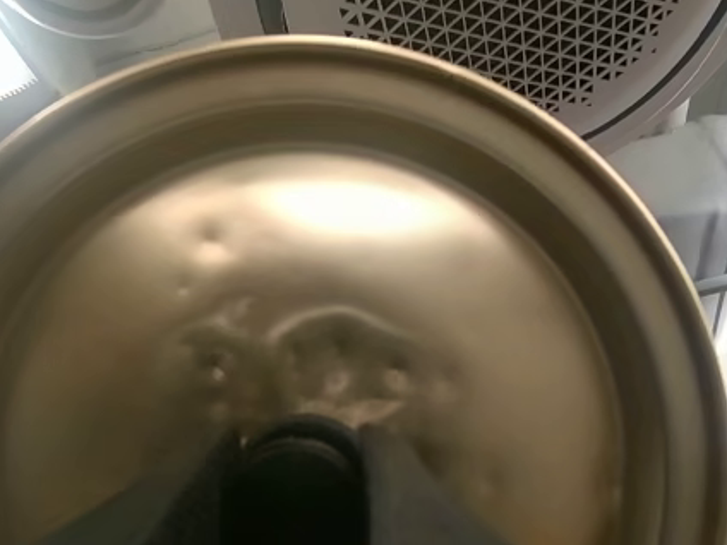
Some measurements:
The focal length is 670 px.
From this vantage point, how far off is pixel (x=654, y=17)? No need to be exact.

Approximately 1049 mm.

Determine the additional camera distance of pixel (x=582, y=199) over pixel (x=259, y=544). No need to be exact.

Approximately 24 mm.

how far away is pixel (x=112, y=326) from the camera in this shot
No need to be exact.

Approximately 148 mm.

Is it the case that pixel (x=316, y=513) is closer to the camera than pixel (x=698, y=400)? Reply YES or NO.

YES.

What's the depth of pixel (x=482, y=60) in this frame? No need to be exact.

Approximately 1073 mm.

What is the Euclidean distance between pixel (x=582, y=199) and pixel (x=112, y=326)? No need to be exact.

Approximately 106 mm.

